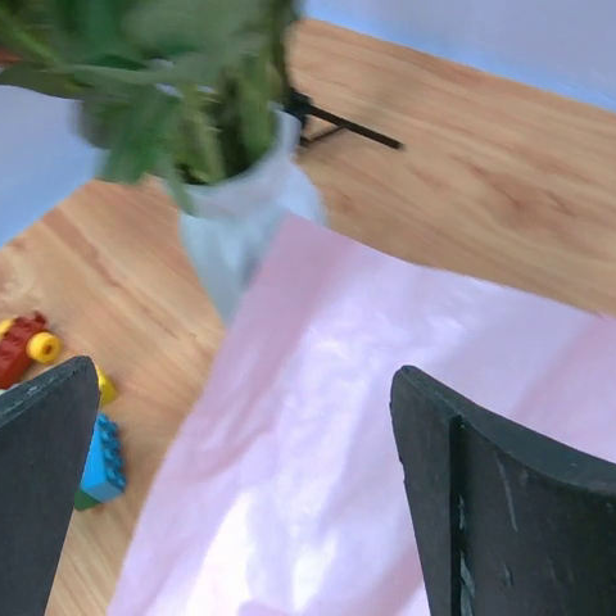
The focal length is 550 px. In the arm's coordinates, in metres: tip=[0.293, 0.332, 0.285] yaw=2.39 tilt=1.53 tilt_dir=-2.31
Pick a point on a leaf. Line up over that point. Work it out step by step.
Leaf: at (22, 76)
Where the gripper would land: (338, 549)
Gap right in the image ≈ -0.088 m
Gap up in the image ≈ 0.132 m
Image right, in the arm's axes = (cos(yaw), sin(yaw)) = (cos(2.39), sin(2.39)) = (-0.731, 0.683)
Image up, in the arm's axes = (-sin(yaw), cos(yaw)) = (-0.683, -0.731)
Move = gap right × image right + gap up × image up = -0.088 × (-0.731, 0.683) + 0.132 × (-0.683, -0.731) = (-0.026, -0.157) m
New position = tip + move = (0.293, 0.332) + (-0.026, -0.157) = (0.267, 0.175) m
Length of the move = √((-0.026)² + (-0.157)²) = 0.159 m
Lined up to begin with (within 0.02 m)? 0.159 ≥ 0.02, so no
